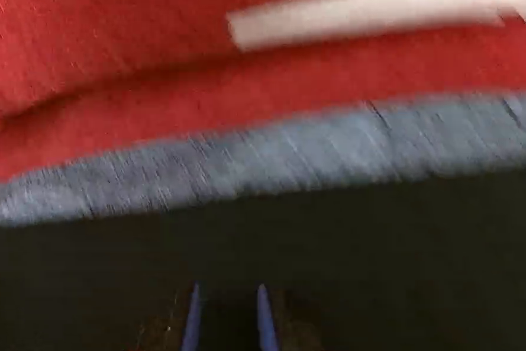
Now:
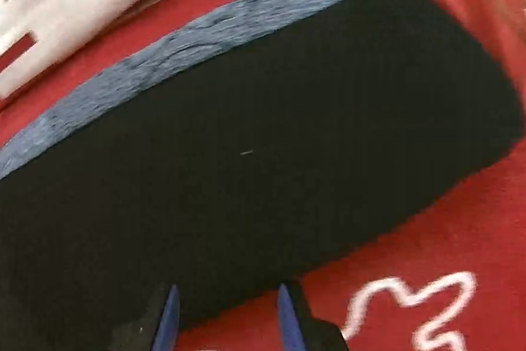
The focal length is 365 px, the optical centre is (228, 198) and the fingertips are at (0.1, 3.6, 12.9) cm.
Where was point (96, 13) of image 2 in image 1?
[428, 3]
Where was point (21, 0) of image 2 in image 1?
out of view
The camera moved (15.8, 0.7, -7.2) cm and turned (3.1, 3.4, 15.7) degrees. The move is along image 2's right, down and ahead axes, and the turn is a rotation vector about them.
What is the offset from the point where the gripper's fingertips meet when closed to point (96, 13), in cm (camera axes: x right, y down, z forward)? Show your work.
In image 1: (428, 3)
Lens distortion: too large to triangulate
Estimated depth: about 20.6 cm
Right of the camera: about -8.6 cm
Down from the camera: about -12.1 cm
From the fingertips = (right, down, depth) - fingertips = (-8.6, -12.1, 20.6) - (0.1, 3.6, 12.9) = (-8.7, -15.7, 7.7) cm
Between the fingers? no
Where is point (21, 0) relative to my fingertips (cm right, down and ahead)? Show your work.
In image 1: out of view, so can't triangulate
Estimated depth: about 18.2 cm
Right of the camera: about -13.4 cm
Down from the camera: about -12.8 cm
From the fingertips = (right, down, depth) - fingertips = (-13.4, -12.8, 18.2) - (0.1, 3.6, 12.9) = (-13.5, -16.4, 5.3) cm
Between the fingers? no
